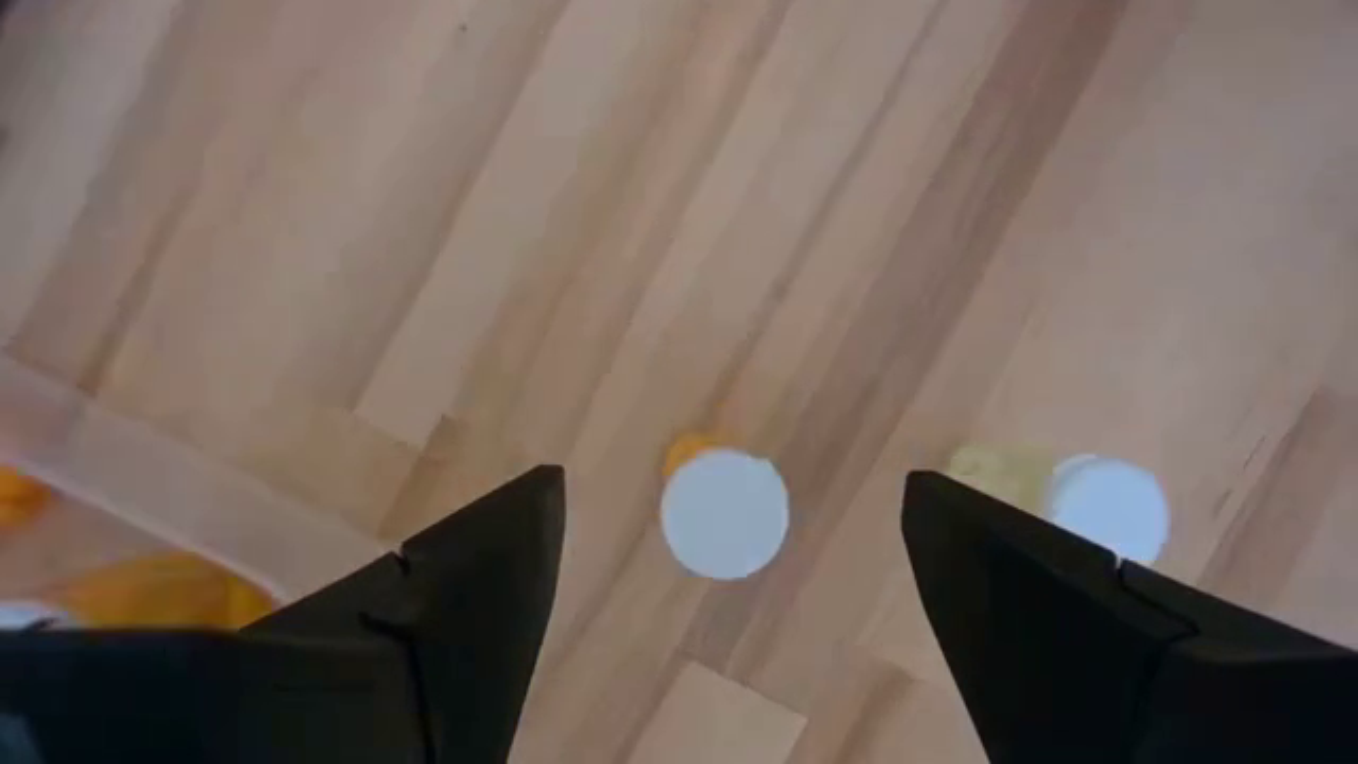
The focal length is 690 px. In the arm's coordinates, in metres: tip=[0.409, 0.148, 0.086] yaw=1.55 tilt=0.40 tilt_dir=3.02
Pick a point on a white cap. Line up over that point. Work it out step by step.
White cap: pixel (724, 501)
Where the gripper would land: (729, 490)
Gap right in the picture: about -0.001 m
Gap up in the picture: about -0.002 m
Picture right, in the arm's axes = (cos(yaw), sin(yaw)) = (cos(1.55), sin(1.55)) = (0.021, 1.000)
Picture up, in the arm's axes = (-sin(yaw), cos(yaw)) = (-1.000, 0.021)
Move = gap right * picture right + gap up * picture up = -0.001 * (0.021, 1.000) + (-0.002) * (-1.000, 0.021) = (0.002, -0.001) m
Goal = tip + move = (0.409, 0.148) + (0.002, -0.001) = (0.411, 0.147) m
Length of the move = sqrt(0.002^2 + (-0.001)^2) = 0.002 m
Lined up before the move (within 0.02 m)? 0.002 < 0.02, so yes
